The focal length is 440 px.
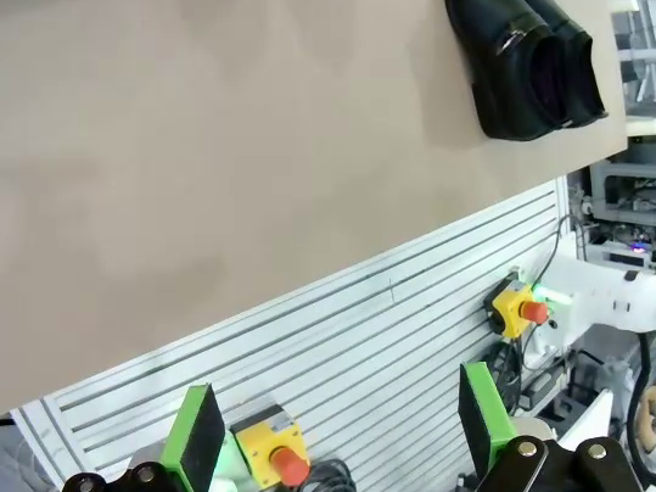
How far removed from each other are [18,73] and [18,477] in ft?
4.33

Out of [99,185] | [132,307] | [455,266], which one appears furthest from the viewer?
[455,266]

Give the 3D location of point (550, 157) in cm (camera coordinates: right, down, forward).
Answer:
(33.2, -13.4, 59.5)

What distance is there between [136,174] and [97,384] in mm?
270

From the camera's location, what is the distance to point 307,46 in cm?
36.6

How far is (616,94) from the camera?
2.357 feet

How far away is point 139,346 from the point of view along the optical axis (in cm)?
32.5

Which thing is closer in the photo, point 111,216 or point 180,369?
point 111,216

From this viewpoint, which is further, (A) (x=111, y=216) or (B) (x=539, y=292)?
(B) (x=539, y=292)

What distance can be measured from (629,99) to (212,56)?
3.18 meters

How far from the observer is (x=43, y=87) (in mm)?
258

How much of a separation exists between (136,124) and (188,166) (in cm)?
5.2

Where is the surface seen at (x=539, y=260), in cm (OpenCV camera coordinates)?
(43.9, 2.7, 84.5)

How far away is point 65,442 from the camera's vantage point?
41.4 cm

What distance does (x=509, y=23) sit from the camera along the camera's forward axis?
411 mm

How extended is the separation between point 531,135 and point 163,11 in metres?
0.40

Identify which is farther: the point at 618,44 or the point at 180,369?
the point at 618,44

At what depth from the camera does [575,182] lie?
2306 millimetres

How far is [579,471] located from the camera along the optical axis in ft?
0.27

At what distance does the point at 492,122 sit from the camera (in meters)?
0.48

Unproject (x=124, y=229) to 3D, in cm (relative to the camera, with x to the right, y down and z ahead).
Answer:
(-15.2, -1.3, 30.8)

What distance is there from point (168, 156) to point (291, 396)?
379 millimetres

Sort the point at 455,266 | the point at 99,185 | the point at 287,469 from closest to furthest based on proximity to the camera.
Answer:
the point at 99,185 < the point at 287,469 < the point at 455,266
